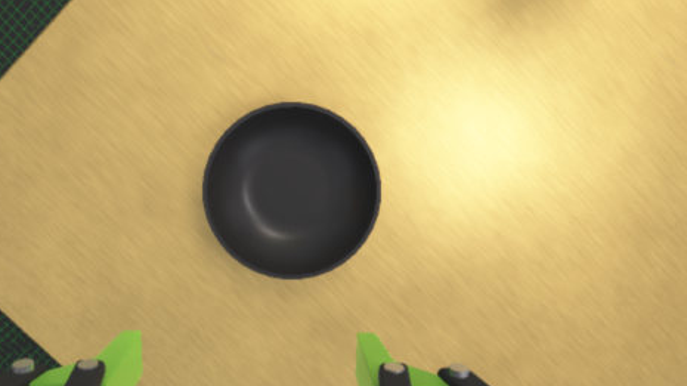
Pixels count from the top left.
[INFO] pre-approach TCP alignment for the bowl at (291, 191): 1.4 cm to the right / 1.3 cm up.
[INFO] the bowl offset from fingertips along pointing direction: 22.9 cm.
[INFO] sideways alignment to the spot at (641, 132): 24.7 cm to the right.
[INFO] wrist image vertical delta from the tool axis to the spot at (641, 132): 5.3 cm up.
